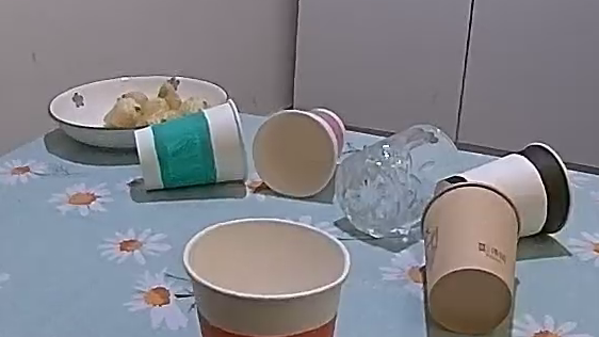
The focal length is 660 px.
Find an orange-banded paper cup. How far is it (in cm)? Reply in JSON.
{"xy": [268, 329], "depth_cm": 26.8}
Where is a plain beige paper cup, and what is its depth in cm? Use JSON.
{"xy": [472, 270], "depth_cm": 38.0}
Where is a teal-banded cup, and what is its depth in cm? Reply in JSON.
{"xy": [190, 144], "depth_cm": 53.5}
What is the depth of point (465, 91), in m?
1.823
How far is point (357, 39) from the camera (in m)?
1.843
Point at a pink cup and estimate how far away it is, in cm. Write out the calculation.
Position in the image: (296, 149)
Edge pixels: (298, 110), (298, 198)
Apparent span = 198 - 110 = 88 px
Real span: about 7.7 cm
Distance = focal length * real span / apparent span = 660 * 7.7 / 88 = 57.8 cm
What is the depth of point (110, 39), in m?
1.110
